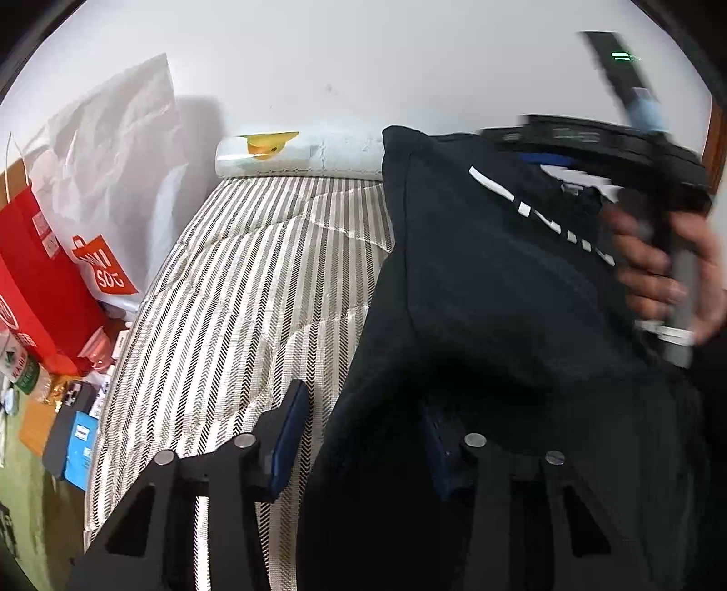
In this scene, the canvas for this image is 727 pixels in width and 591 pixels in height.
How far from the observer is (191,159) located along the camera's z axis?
241mm

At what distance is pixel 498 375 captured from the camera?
0.12 meters

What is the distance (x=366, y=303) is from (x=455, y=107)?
28.9 centimetres

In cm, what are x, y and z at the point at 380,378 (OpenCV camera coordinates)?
(0.7, 2.3, 10.0)

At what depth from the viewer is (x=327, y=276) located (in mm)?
176

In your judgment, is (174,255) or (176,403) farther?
(174,255)

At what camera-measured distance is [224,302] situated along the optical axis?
15.5cm

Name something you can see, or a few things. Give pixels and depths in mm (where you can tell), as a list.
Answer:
- striped bed [236,290]: 160 mm
- dark garment [490,272]

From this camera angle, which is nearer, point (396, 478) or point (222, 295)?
point (396, 478)

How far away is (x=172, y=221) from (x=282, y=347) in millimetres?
237

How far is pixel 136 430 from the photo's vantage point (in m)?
0.10

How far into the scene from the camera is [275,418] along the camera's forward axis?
0.302 feet

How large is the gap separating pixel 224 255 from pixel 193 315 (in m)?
0.06

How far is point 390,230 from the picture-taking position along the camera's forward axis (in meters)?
0.22

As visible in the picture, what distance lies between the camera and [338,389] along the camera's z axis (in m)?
0.13

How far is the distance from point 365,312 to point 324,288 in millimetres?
30

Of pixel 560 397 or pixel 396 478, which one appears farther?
pixel 560 397

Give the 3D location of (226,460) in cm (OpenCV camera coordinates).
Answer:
(-3.9, 4.2, 6.7)
